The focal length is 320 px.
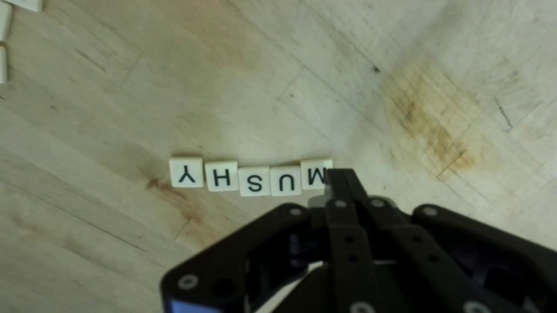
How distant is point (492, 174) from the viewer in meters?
0.20

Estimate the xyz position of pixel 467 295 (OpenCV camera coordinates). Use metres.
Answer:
(0.042, 0.031, 0.072)

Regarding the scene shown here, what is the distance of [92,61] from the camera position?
16.3 cm

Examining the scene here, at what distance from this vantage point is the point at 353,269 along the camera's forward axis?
0.08 meters

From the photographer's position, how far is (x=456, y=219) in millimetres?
114

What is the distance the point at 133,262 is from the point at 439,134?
0.21m

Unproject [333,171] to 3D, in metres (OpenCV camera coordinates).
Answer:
(0.027, 0.007, 0.164)

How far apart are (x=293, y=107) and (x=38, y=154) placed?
0.483ft

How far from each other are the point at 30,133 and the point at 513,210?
0.981ft

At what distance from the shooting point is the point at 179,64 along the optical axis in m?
0.17

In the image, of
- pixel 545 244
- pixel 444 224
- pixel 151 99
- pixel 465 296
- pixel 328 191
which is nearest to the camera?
pixel 465 296

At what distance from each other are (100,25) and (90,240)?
0.438 ft

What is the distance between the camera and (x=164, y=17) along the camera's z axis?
15.6 cm

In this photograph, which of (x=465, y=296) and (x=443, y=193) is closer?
(x=465, y=296)

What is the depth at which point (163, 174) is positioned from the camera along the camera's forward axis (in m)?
0.19

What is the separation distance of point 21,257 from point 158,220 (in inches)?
3.76

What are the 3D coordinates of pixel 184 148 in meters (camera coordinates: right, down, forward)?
(-0.056, -0.006, 0.184)

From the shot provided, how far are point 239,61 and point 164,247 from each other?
0.13 m

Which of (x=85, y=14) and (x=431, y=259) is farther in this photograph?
(x=85, y=14)

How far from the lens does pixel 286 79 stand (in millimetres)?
171

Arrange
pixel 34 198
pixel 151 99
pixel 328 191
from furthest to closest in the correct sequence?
pixel 34 198
pixel 151 99
pixel 328 191

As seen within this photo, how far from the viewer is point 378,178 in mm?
199

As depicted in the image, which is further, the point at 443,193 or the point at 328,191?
the point at 443,193
